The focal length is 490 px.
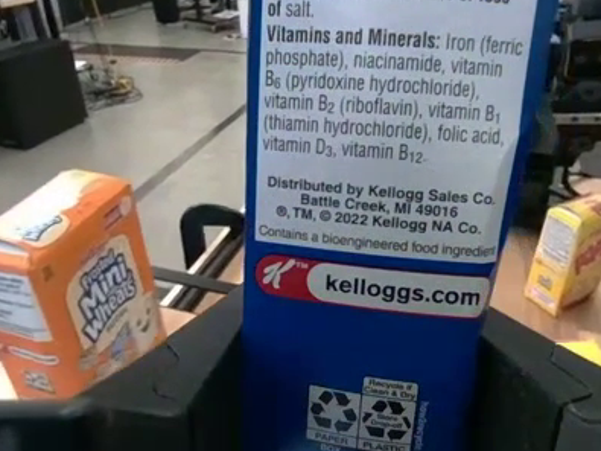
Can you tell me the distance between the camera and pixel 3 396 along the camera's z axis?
291mm

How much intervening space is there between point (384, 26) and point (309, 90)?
0.042 feet

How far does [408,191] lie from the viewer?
7.0 centimetres

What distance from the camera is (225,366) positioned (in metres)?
0.072

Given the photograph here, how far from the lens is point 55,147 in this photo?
3.222 m

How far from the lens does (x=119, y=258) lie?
9.75 inches

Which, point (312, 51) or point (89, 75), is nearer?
point (312, 51)

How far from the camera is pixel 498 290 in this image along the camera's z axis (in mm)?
581

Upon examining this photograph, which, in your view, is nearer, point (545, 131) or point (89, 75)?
point (545, 131)

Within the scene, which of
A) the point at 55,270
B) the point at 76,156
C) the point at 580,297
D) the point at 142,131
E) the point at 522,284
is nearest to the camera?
the point at 55,270

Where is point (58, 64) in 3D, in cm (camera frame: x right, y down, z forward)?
(-162.4, -107.7, 328.7)

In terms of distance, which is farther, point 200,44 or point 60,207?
point 200,44

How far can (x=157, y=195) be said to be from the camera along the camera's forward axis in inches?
104.49

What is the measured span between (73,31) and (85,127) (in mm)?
1799

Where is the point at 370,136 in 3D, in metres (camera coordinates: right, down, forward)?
(0.010, -0.012, 0.069)

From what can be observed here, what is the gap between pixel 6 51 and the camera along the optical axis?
306.4 centimetres

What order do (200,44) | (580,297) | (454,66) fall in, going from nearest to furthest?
(454,66) → (580,297) → (200,44)

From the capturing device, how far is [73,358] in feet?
0.733

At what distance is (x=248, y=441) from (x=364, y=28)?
0.068 m

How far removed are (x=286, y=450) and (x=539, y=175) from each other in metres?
0.657

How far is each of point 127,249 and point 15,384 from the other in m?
0.081

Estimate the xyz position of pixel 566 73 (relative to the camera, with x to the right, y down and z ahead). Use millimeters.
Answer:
(268, -152, 489)
